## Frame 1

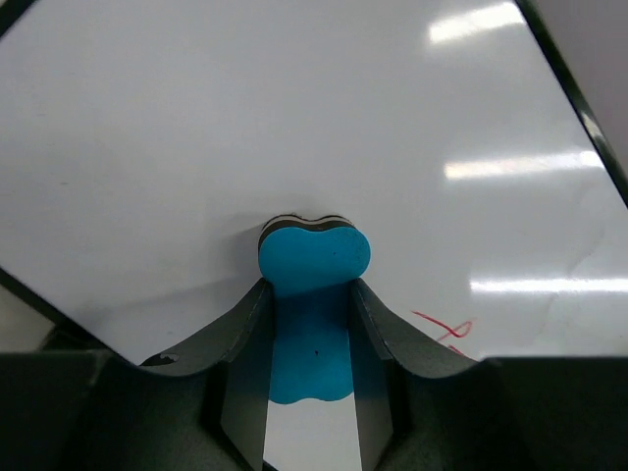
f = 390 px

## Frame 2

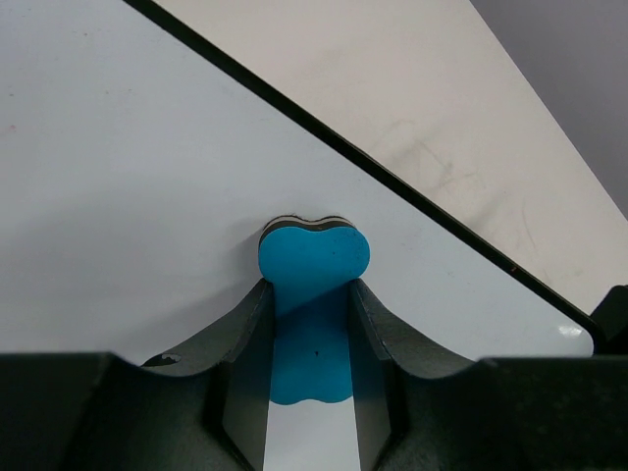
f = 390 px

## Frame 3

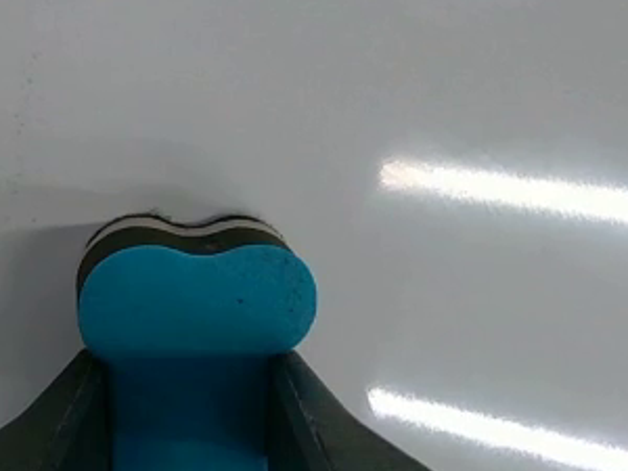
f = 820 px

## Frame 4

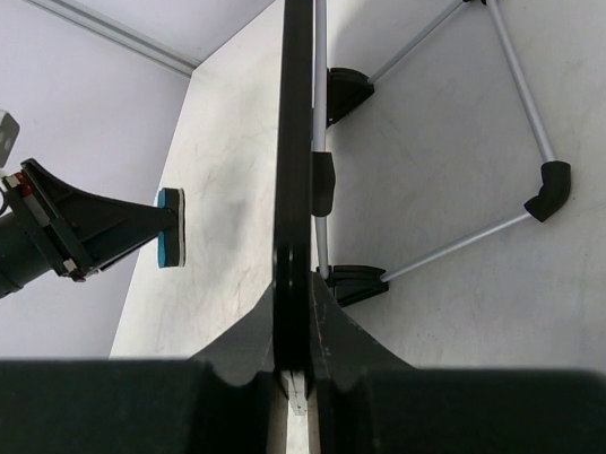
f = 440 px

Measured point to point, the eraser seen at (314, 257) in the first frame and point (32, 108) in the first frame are one hundred three millimetres apart.
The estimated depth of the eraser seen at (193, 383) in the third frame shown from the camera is one hundred thirty-eight millimetres.
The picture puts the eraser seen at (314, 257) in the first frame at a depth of one hundred thirty-five millimetres.
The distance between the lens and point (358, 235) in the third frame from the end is one hundred thirty-five millimetres.
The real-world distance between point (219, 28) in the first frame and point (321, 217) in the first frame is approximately seventy-one millimetres.
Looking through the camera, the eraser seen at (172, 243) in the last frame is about three hundred eighty-six millimetres away.
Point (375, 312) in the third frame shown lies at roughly one hundred fifty-nine millimetres from the camera.
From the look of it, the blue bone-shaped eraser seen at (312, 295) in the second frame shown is one hundred thirty-eight millimetres from the camera.
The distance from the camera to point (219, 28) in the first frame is one hundred twenty-two millimetres.
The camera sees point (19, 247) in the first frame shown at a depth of one hundred thirty-three millimetres.
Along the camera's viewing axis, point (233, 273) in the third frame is one hundred thirty-three millimetres out.
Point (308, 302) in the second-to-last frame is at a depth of one hundred thirty-eight millimetres.
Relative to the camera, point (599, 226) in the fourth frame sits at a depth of one hundred seventy millimetres.
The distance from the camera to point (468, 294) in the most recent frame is two hundred nine millimetres.
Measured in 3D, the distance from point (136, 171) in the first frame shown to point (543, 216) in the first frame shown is one hundred fifty-seven millimetres.
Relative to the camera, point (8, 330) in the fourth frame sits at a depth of seven hundred thirteen millimetres.
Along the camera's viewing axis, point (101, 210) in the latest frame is three hundred fifty-eight millimetres out.
